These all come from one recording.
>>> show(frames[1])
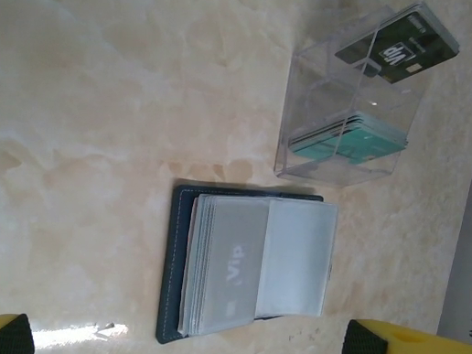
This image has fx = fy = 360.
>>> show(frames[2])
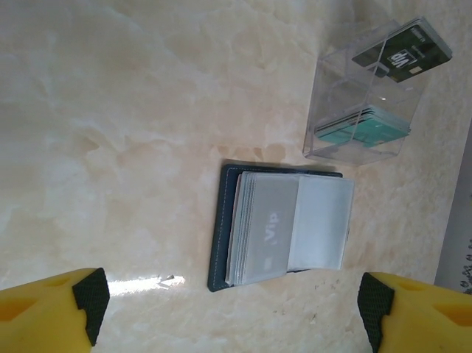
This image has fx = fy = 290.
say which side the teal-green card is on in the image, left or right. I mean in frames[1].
Right
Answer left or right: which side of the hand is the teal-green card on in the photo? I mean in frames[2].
Right
